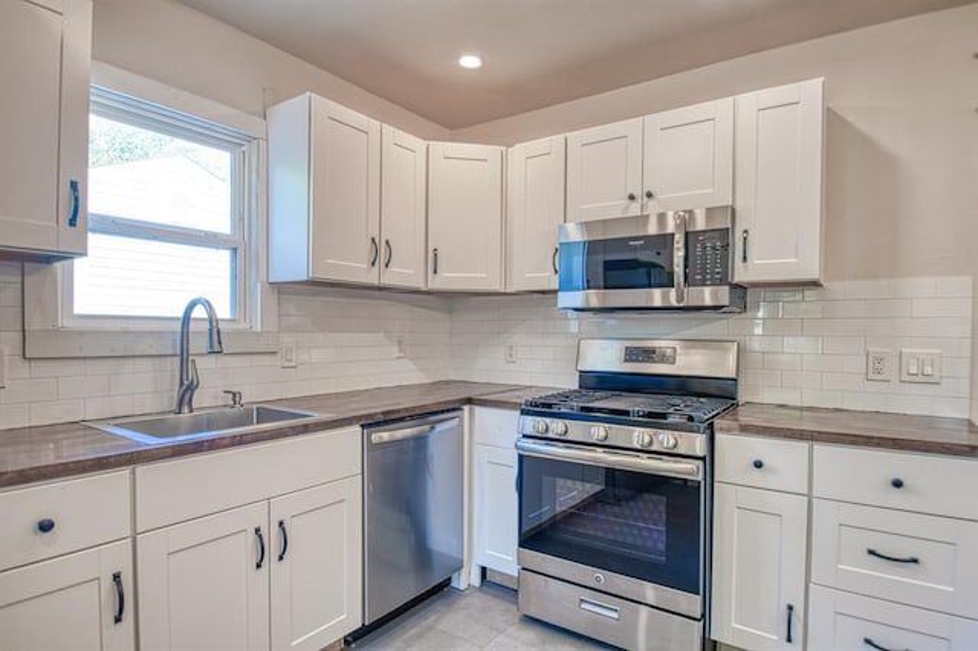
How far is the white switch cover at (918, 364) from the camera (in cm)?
219.5
